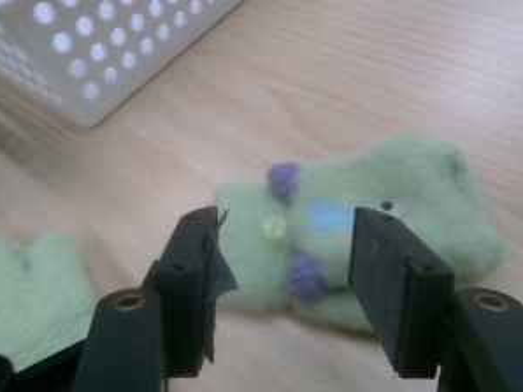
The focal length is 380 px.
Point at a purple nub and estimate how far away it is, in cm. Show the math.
Location: (306, 275)
Edge pixels: (306, 255), (306, 299)
Size in pixels = 299 − 255 = 44 px
True size ≈ 1.6 cm
Depth = focal length × true size / size in pixels = 380 × 1.6 / 44 = 13.8 cm
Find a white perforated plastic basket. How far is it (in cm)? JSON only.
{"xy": [79, 48], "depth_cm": 19.6}
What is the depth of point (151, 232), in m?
0.184
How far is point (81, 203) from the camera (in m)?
0.201
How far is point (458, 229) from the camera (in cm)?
13.7
